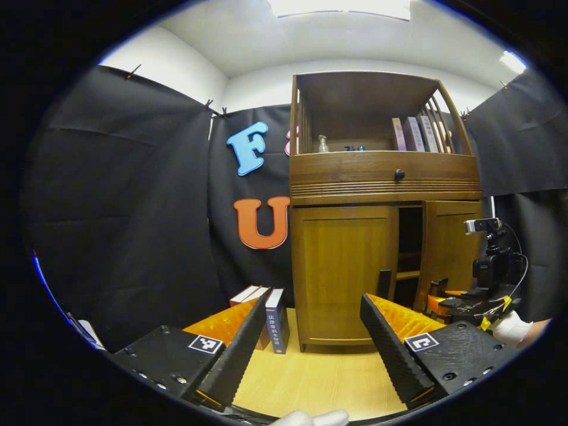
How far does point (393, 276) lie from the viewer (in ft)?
1.353

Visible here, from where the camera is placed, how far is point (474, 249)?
30.3 centimetres

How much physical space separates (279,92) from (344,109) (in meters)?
0.755

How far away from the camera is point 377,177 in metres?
0.422

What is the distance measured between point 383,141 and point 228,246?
104.4cm

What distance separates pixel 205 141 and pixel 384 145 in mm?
996

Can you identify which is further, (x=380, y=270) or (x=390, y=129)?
(x=390, y=129)

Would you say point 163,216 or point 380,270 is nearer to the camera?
point 380,270

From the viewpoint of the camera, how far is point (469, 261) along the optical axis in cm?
30.9

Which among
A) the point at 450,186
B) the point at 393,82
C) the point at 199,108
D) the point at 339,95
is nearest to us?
the point at 450,186

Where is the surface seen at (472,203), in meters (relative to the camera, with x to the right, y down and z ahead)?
(0.485, -0.031, 0.309)

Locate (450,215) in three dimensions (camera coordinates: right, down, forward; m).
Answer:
(0.413, 0.004, 0.339)

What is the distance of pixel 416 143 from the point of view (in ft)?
1.874

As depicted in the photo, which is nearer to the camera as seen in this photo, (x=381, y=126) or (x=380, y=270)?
(x=380, y=270)

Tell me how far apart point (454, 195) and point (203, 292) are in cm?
118.1

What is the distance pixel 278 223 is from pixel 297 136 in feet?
1.774

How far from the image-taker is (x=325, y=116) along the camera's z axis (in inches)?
32.97

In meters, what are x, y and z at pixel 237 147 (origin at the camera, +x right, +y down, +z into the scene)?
(-0.292, -0.442, 1.059)

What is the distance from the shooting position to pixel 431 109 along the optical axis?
514 millimetres

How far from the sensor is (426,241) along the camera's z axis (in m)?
0.367

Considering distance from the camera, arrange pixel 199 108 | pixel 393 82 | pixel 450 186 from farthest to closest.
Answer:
1. pixel 199 108
2. pixel 393 82
3. pixel 450 186

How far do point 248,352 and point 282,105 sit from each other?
1.282 meters

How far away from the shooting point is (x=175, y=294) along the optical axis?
74.3 cm
